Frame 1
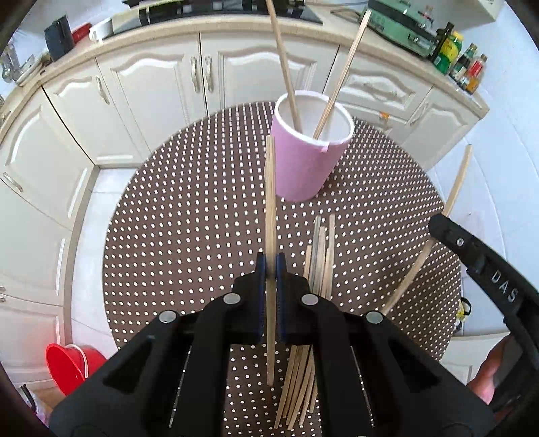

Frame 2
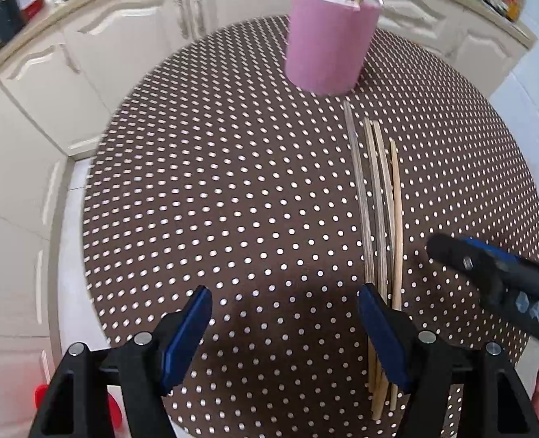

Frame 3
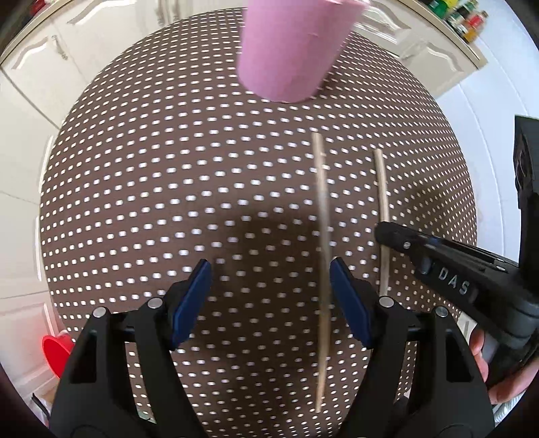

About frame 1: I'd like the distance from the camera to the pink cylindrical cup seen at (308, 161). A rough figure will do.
roughly 7 inches

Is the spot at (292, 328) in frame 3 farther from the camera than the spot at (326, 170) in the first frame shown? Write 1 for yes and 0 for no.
0

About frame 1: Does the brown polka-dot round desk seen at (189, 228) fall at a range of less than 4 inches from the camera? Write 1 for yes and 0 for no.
0

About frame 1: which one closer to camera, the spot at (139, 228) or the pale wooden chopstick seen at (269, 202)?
the pale wooden chopstick seen at (269, 202)

